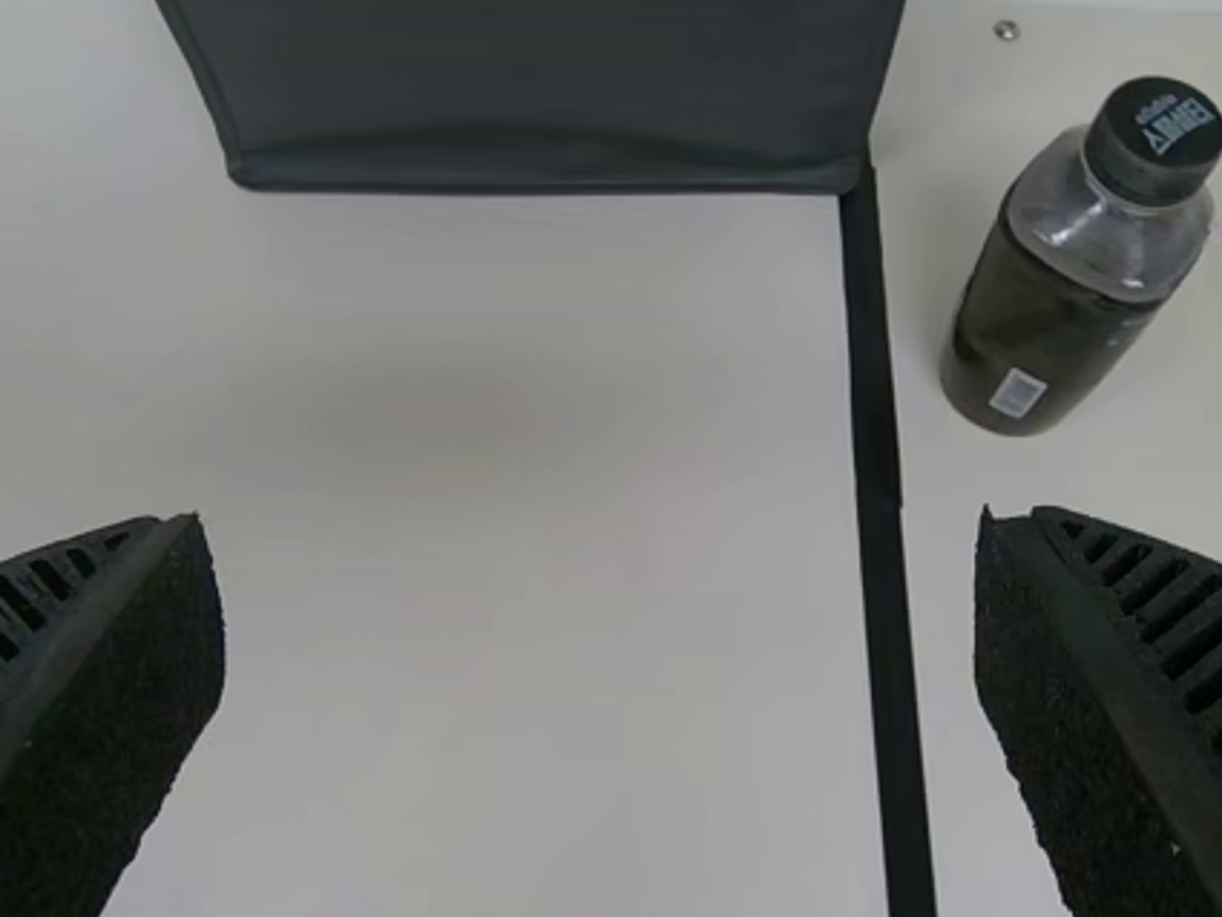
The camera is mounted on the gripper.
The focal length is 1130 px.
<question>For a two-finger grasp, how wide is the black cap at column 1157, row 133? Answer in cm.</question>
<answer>3.8 cm.</answer>
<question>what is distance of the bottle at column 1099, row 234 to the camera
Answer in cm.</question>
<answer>37.2 cm.</answer>
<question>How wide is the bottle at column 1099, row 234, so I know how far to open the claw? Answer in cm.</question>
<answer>6.4 cm.</answer>
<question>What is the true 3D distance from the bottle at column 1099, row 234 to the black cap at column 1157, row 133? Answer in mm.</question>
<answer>36 mm.</answer>
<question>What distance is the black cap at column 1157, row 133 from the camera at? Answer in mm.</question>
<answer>349 mm.</answer>
